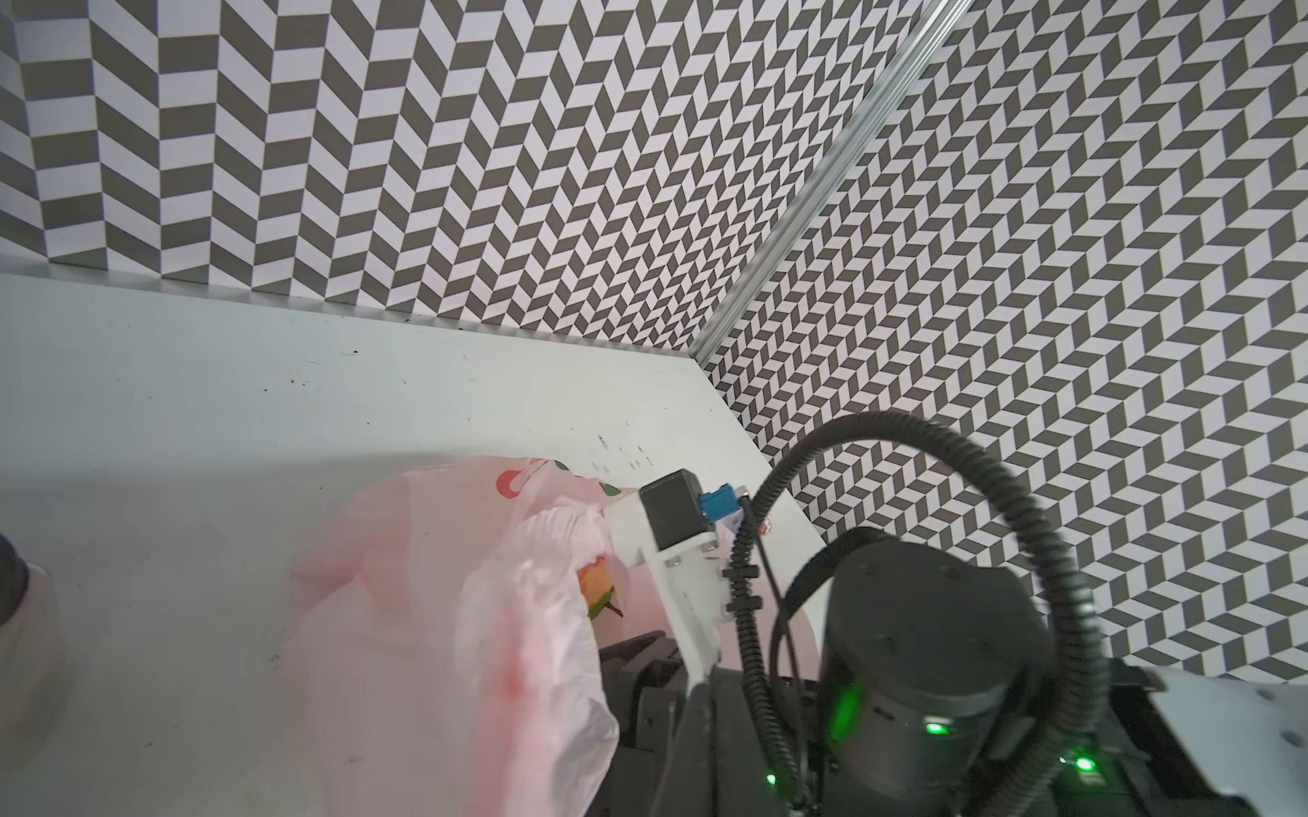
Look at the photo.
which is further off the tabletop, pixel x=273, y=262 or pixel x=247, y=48 pixel x=247, y=48
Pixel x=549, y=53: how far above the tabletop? about 251 mm
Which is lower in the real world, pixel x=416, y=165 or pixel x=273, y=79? pixel x=416, y=165
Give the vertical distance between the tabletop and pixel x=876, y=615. about 258 mm
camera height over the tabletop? about 332 mm
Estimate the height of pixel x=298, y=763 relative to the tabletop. about 0 mm
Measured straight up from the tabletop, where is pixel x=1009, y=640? about 282 mm
